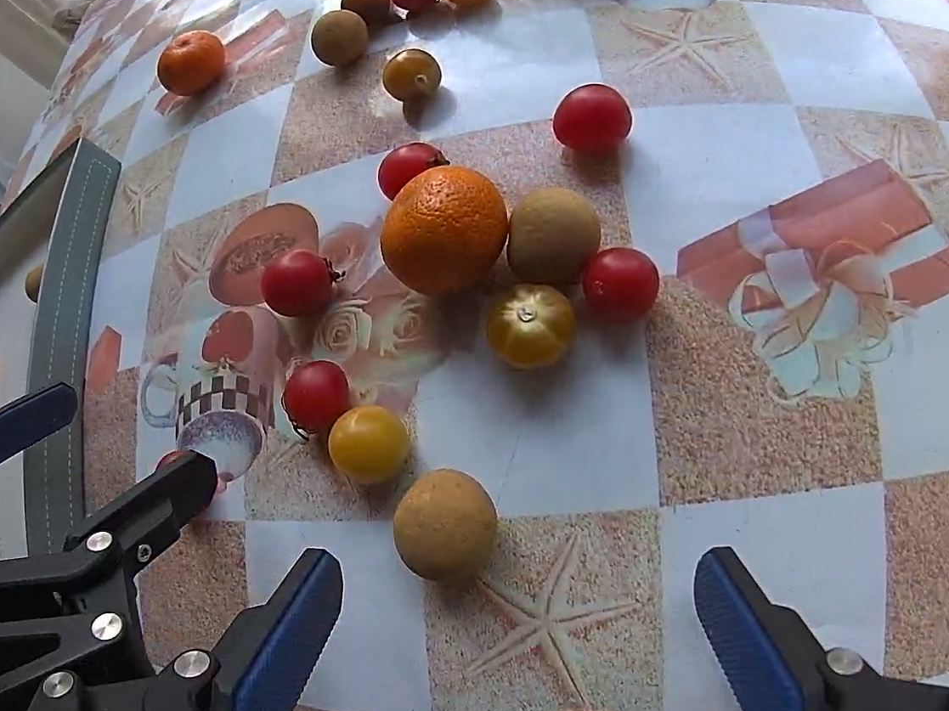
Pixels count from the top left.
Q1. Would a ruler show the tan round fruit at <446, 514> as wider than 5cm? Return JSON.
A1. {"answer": false}

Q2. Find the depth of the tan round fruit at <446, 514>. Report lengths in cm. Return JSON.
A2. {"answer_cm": 12.0}

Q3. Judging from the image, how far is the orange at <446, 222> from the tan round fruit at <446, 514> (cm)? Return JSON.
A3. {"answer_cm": 7.0}

